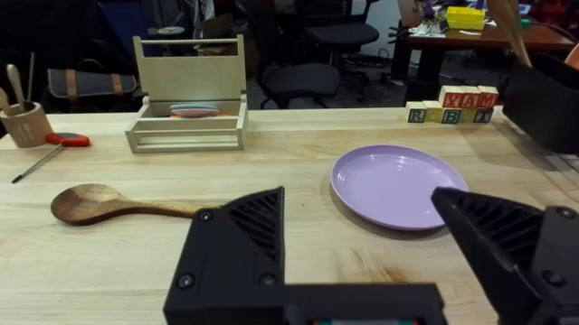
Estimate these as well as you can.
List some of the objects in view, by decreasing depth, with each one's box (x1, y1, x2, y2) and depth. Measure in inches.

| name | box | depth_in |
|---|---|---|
| black office chair | [295, 0, 379, 84] | 94.3 |
| black office chair | [236, 0, 340, 109] | 74.7 |
| yellow box | [447, 6, 484, 30] | 59.0 |
| wooden desk | [392, 0, 574, 100] | 57.1 |
| wooden letter block | [406, 101, 426, 123] | 23.7 |
| wooden letter block | [459, 108, 477, 123] | 23.7 |
| wooden letter block | [441, 108, 461, 124] | 23.7 |
| wooden letter block | [473, 108, 494, 123] | 23.7 |
| wooden letter block | [422, 101, 442, 123] | 23.6 |
| wooden box | [126, 35, 248, 153] | 23.4 |
| wooden letter block | [439, 86, 463, 108] | 23.1 |
| wooden letter block | [460, 86, 480, 108] | 22.9 |
| wooden letter block | [477, 86, 498, 108] | 22.8 |
| red screwdriver | [12, 133, 90, 183] | 22.3 |
| wooden utensil cup | [0, 102, 53, 148] | 21.7 |
| wooden spoon | [487, 0, 532, 67] | 20.2 |
| black container | [503, 54, 579, 153] | 18.2 |
| purple plate | [331, 145, 468, 230] | 18.1 |
| wooden spoon | [51, 184, 218, 226] | 17.0 |
| wooden desk | [0, 108, 579, 325] | 14.0 |

